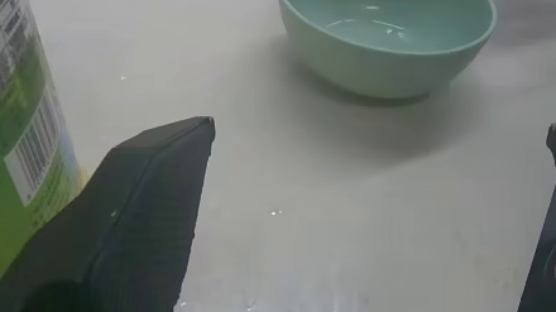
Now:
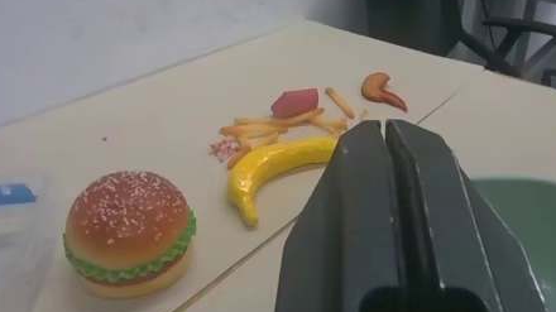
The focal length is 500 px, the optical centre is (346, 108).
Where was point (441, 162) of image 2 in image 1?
on the gripper
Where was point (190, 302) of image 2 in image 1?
out of view
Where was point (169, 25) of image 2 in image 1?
out of view
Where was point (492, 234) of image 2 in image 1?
on the gripper
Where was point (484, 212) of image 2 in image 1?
on the gripper
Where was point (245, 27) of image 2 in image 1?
out of view
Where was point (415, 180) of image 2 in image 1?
on the gripper
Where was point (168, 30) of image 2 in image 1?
out of view
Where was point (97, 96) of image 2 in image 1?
out of view
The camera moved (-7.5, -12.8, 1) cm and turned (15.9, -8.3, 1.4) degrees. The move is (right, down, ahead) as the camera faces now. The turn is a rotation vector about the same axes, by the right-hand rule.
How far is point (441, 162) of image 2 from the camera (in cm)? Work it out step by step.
In image 1: it moves with the camera, so can't triangulate
Estimated depth ≈ 7.5 cm
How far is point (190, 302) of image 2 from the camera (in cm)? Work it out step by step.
In image 1: out of view, so can't triangulate
Estimated depth ≈ 36.3 cm
